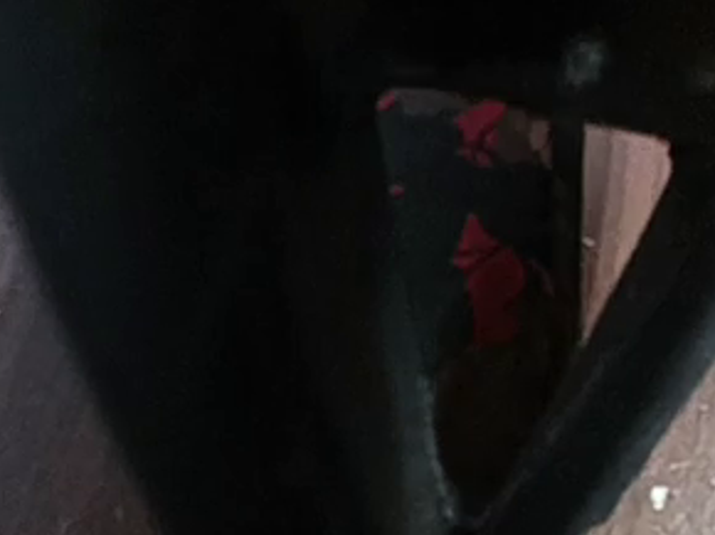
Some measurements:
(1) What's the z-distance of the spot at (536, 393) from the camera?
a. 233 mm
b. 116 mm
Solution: b
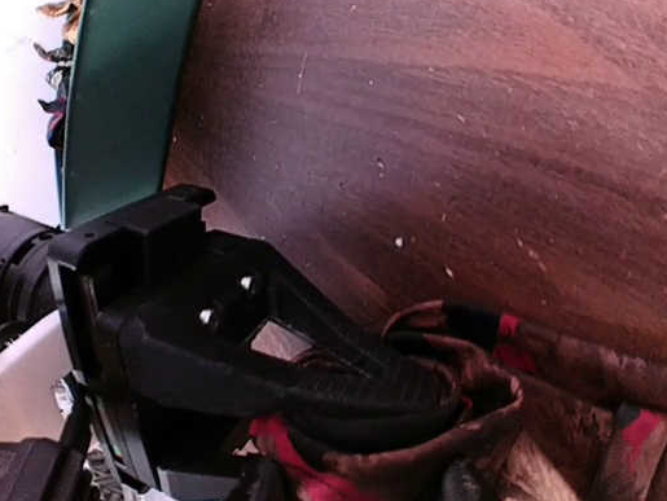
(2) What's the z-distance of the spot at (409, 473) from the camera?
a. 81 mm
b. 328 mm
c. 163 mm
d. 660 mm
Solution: a
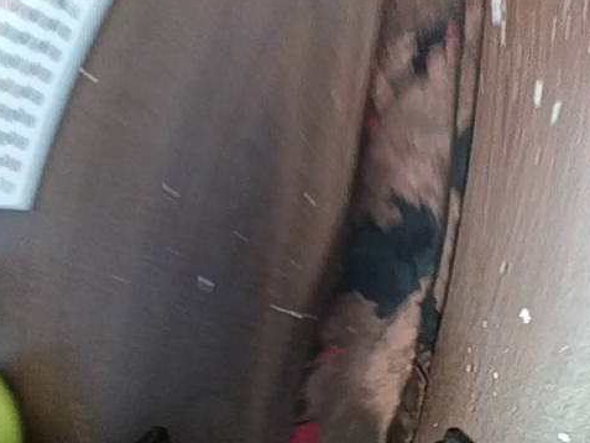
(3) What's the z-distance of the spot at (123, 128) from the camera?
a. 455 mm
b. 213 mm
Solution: b
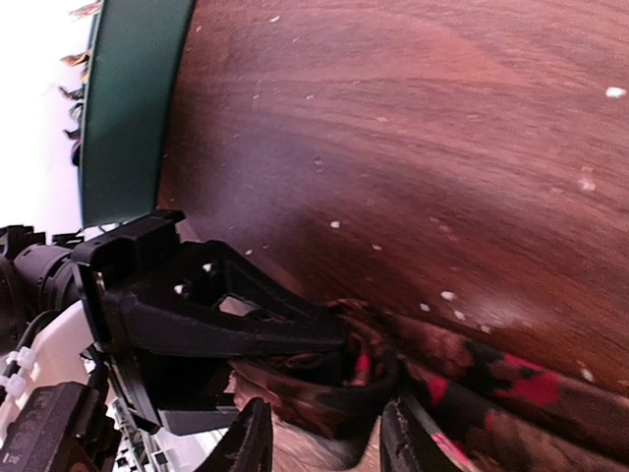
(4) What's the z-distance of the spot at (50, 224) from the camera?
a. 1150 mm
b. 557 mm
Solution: b
